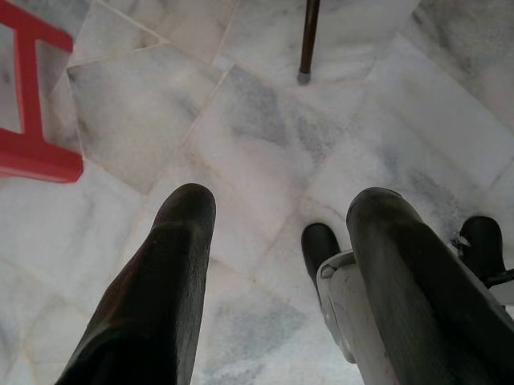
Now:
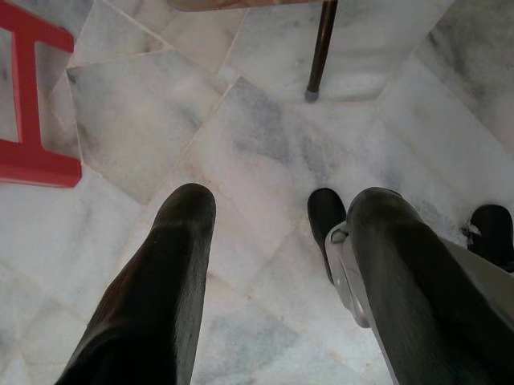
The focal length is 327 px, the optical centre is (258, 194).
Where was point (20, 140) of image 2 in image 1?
[22, 131]
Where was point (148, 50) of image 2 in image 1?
[144, 45]
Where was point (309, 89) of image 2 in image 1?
[301, 71]
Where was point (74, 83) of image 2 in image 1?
[74, 81]
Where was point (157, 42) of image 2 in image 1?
[153, 37]
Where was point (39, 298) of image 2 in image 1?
[43, 295]
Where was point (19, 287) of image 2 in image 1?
[23, 285]
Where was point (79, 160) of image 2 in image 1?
[80, 155]
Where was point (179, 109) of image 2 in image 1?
[176, 99]
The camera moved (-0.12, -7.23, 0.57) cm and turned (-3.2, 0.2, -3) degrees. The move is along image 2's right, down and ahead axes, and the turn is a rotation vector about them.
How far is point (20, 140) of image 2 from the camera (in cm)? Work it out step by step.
Match in image 1: (22, 131)
Lens distortion: small
Without the rotation = (22, 131) rotated by (3.2, -0.2, 3) degrees = (21, 99)
Disparity in y = 99 − 140 = -41 px
Pixels from centre = 99 − 194 = -95 px
Depth = (focal length × move down − pixels from centre × move ahead) / disparity = (327 × (-7.23) − (-95) × 0.57) / (-41) = (-2364.21 − (-54.15)) / (-41) = -2310.06 / (-41) = 56.3 cm
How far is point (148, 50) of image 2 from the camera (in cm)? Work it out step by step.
Match in image 1: (144, 45)
Lens distortion: small
Without the rotation = (144, 45) rotated by (3.2, -0.2, 3) degrees = (148, 16)
Disparity in y = 16 − 50 = -34 px
Pixels from centre = 16 − 194 = -178 px
Depth = (focal length × move down − pixels from centre × move ahead) / disparity = (327 × (-7.23) − (-178) × 0.57) / (-34) = (-2364.21 − (-101.46)) / (-34) = -2262.75 / (-34) = 66.6 cm
